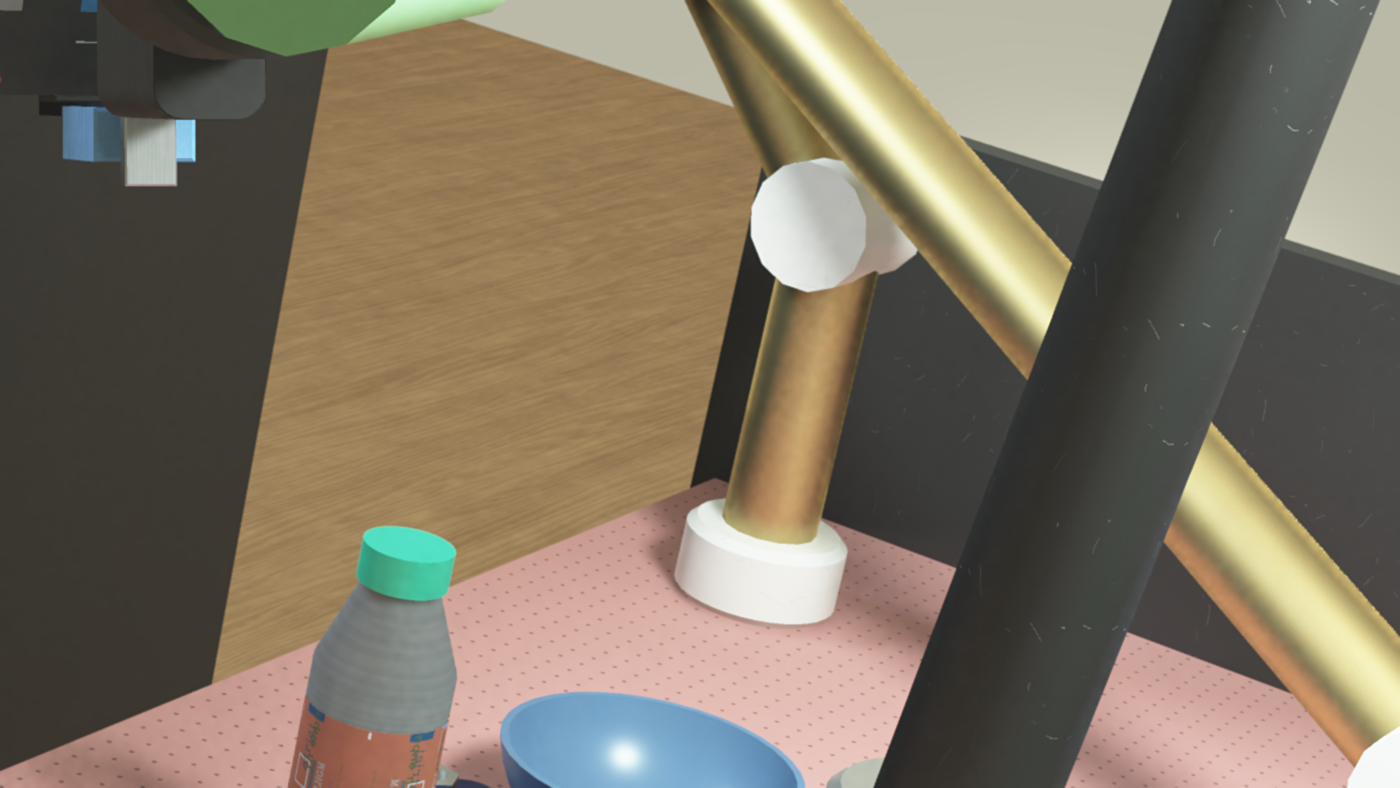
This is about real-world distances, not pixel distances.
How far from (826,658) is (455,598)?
0.530 ft

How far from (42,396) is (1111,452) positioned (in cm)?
89.3

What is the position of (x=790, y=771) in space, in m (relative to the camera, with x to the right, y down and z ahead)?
(0.033, 0.137, 1.251)

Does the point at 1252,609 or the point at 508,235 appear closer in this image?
the point at 1252,609

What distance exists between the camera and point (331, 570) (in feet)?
11.455

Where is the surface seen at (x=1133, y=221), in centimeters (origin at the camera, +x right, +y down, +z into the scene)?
(10.5, -4.2, 83.3)

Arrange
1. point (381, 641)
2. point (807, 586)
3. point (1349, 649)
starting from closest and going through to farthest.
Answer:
point (381, 641), point (1349, 649), point (807, 586)

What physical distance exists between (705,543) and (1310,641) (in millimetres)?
349

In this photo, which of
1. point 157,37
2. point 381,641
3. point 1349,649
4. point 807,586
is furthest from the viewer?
point 807,586

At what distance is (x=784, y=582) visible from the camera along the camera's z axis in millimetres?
1486

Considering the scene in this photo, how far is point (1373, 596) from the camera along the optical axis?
1531mm

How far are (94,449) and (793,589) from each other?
0.398 meters

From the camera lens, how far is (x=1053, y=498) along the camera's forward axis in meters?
0.853

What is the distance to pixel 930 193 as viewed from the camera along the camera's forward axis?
135.5 centimetres

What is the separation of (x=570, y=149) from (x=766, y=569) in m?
4.005

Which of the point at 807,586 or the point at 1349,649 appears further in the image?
the point at 807,586

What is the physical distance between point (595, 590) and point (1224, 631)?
0.966 ft

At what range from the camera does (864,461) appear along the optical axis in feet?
5.371

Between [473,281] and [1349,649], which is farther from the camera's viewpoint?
[473,281]

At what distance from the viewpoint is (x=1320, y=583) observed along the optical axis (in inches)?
48.36

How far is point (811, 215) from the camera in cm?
144.7

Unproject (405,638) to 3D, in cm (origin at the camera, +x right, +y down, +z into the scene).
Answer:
(-9.4, 7.8, 109.2)

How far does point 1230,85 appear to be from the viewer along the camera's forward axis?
81.6 centimetres
